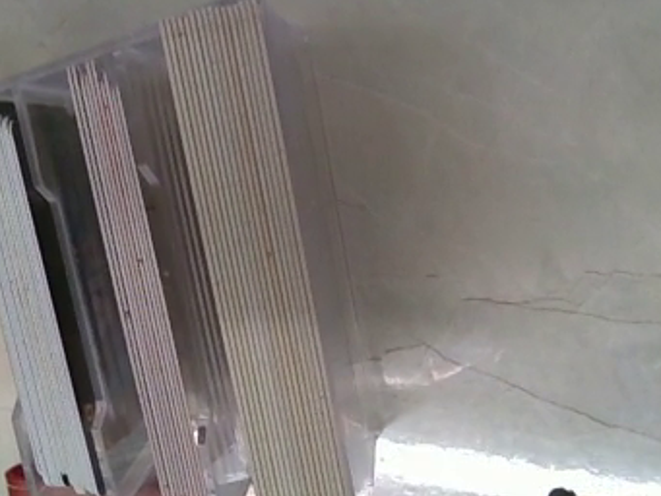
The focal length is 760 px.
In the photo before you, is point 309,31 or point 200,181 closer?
point 200,181

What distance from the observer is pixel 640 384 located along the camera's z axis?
170 millimetres

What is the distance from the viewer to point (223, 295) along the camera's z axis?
0.12 meters

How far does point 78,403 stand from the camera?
15.9 cm

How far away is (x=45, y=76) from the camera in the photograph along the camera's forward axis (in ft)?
0.48

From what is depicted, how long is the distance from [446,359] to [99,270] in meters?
0.09

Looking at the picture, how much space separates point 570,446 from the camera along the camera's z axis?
0.587 ft

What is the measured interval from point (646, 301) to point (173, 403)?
0.10 metres

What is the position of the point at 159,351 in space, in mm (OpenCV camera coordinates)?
(-32, 19, 139)

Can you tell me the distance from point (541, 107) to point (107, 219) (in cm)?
9.3

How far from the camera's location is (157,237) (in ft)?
0.44

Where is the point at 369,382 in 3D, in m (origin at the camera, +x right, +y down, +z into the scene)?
(0.010, 0.034, 0.196)

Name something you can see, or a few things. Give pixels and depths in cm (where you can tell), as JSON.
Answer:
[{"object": "cards", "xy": [260, 291], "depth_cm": 11.3}, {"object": "clear box", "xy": [161, 274]}]

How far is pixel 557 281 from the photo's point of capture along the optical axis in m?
0.17

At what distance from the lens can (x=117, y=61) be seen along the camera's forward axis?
0.430ft

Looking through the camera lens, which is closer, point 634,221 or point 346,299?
point 634,221

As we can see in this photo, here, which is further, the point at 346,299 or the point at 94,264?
the point at 346,299
